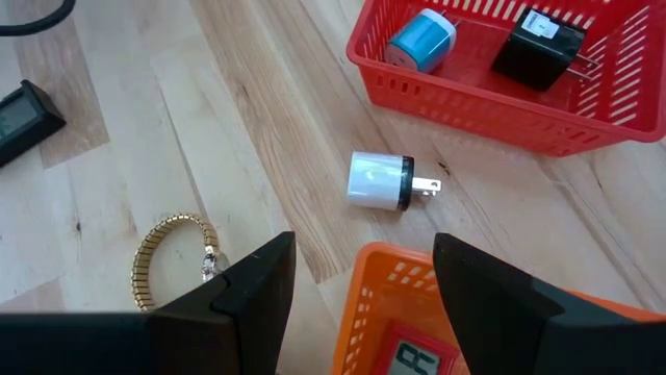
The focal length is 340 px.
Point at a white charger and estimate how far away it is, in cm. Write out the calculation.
Position in the image: (382, 186)
Edges: (348, 178), (440, 186)
Span in pixels = √((440 - 348)² + (186 - 178)²) = 92 px
Real span ≈ 5.2 cm
Depth = focal length × real span / span in pixels = 340 × 5.2 / 92 = 19.2 cm
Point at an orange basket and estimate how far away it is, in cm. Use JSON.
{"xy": [393, 291], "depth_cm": 18.8}
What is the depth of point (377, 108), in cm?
22.6
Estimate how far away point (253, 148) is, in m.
0.22
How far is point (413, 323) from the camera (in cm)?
18.4
